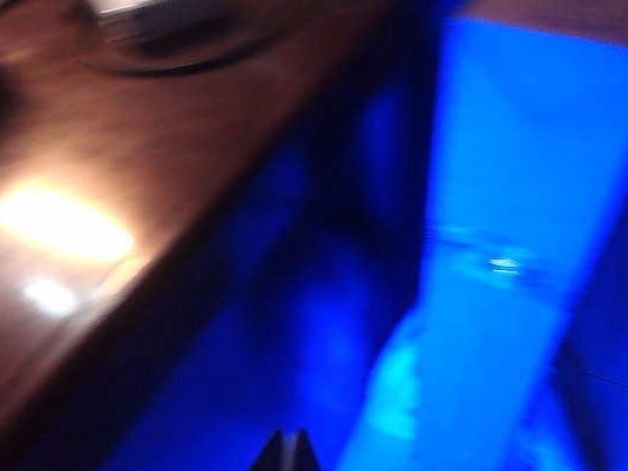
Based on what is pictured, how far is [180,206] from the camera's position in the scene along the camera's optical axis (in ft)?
0.859

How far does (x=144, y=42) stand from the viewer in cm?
38.3

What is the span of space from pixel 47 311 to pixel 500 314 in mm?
339

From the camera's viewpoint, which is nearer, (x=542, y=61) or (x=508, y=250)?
(x=542, y=61)

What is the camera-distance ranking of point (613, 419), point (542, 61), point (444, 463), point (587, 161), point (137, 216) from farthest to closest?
point (613, 419) → point (444, 463) → point (587, 161) → point (542, 61) → point (137, 216)

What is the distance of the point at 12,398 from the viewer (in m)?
0.200

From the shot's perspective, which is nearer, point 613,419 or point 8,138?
point 8,138

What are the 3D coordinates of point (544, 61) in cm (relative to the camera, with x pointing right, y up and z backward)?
(12.6, 9.5, -28.8)

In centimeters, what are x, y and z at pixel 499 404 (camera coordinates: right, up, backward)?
(18.5, -16.9, -52.8)

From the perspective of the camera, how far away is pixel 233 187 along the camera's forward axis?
0.271 m

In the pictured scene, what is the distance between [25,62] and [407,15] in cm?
27.7

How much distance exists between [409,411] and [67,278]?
0.693 metres

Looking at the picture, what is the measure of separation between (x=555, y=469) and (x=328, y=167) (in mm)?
709

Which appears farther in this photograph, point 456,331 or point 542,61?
point 456,331

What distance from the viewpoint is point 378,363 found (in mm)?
845

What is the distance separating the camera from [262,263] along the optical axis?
1.043 feet

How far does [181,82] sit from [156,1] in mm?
73

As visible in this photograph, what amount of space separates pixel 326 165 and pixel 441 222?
0.111m

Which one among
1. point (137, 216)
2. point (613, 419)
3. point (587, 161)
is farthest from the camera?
point (613, 419)

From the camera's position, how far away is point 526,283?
39.9 cm

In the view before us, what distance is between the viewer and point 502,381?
49.6 cm

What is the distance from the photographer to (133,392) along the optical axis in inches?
9.40

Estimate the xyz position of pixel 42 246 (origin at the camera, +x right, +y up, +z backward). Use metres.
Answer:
(-0.124, -0.005, -0.253)
